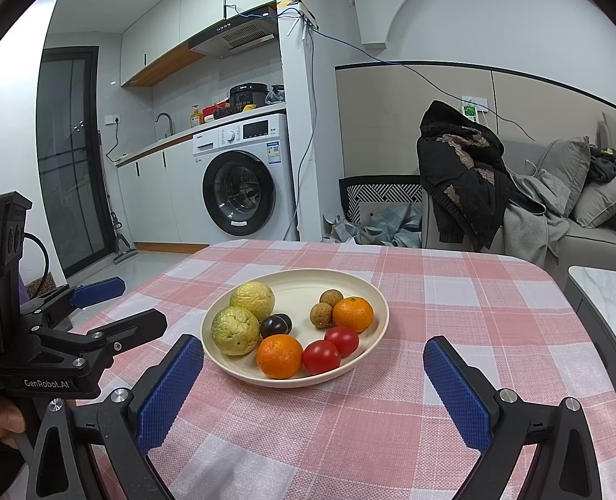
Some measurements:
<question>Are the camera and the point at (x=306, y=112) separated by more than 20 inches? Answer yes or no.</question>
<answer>Yes</answer>
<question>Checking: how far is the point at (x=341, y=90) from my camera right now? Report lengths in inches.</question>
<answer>59.6</answer>
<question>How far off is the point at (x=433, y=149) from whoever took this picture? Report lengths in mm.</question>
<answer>852</answer>
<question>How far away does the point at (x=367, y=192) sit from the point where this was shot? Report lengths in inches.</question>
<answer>66.0</answer>
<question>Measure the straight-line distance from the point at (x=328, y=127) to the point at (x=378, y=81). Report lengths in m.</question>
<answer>0.503</answer>
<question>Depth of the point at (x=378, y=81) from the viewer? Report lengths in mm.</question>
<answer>1406</answer>
